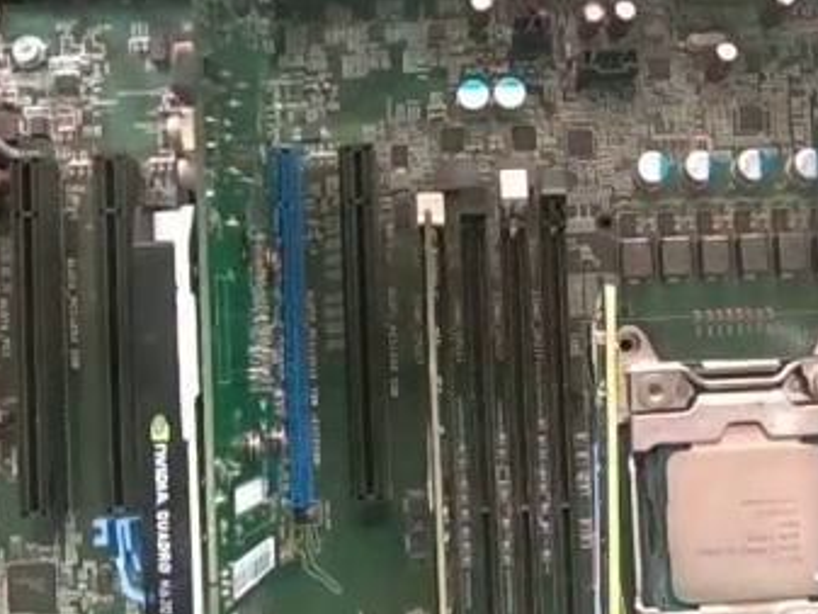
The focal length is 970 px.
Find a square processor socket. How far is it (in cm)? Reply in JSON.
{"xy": [751, 496], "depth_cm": 24.5}
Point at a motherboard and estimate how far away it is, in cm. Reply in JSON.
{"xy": [328, 374], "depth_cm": 24.7}
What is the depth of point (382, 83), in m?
0.252
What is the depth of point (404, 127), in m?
0.251
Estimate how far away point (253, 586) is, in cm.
19.8
